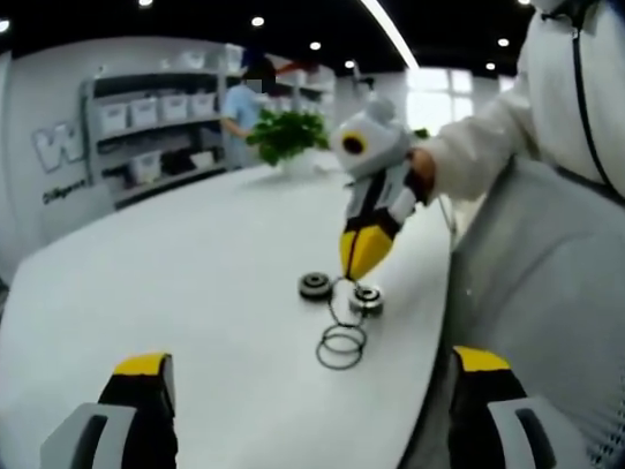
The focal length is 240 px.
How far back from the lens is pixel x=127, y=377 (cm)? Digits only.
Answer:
6.3
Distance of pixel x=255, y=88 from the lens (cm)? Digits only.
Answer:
162.5
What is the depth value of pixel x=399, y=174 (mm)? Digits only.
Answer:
234
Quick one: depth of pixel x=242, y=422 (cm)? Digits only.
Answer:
14.3
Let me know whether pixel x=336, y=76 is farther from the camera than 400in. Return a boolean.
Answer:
false
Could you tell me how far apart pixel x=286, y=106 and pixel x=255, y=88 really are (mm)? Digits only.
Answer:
2091
